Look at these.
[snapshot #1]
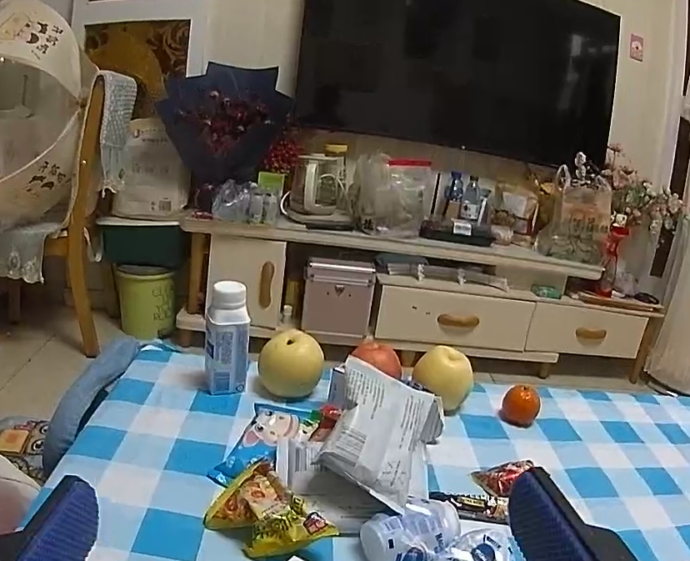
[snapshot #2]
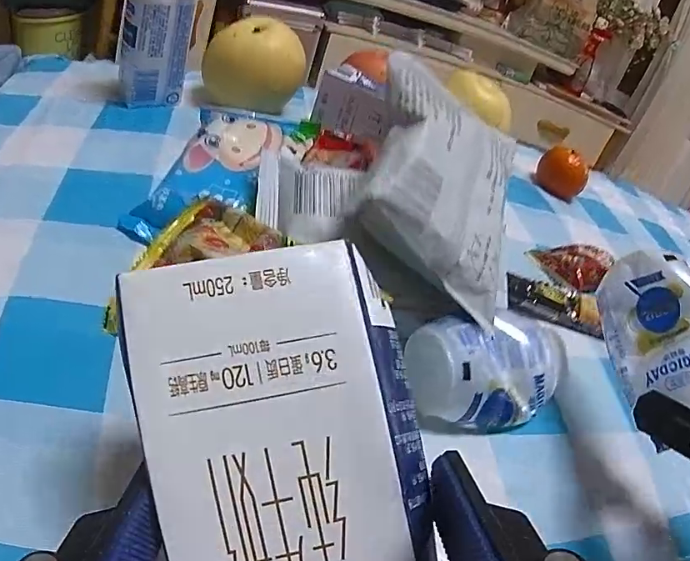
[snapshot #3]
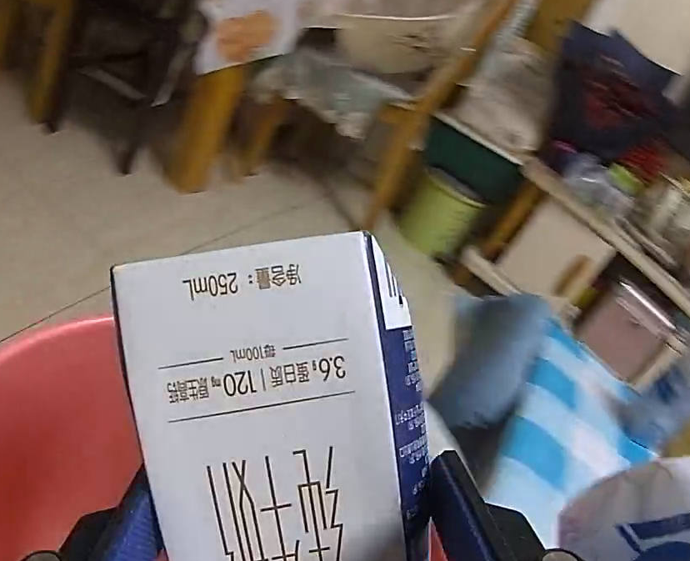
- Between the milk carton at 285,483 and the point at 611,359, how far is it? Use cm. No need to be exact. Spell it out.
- one hundred fifty centimetres
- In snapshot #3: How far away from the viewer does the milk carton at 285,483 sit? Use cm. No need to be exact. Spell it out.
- ten centimetres
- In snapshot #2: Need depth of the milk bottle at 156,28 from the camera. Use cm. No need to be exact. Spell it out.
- thirty-two centimetres
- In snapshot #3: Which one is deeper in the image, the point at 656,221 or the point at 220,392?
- the point at 656,221
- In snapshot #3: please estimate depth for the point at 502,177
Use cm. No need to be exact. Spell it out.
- one hundred forty-six centimetres
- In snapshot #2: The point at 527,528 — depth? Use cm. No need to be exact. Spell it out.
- eight centimetres
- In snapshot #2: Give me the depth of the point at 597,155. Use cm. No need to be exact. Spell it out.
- one hundred seventy-two centimetres
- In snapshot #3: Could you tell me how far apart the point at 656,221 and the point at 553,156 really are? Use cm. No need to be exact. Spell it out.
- thirty-five centimetres
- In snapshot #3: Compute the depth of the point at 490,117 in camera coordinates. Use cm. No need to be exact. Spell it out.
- one hundred forty-eight centimetres
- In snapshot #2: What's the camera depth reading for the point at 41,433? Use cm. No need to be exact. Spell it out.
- sixteen centimetres
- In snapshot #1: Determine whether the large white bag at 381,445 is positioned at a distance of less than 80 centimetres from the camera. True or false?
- true
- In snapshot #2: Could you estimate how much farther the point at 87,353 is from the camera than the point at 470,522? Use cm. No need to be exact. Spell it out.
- ten centimetres
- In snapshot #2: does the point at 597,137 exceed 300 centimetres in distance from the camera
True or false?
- false
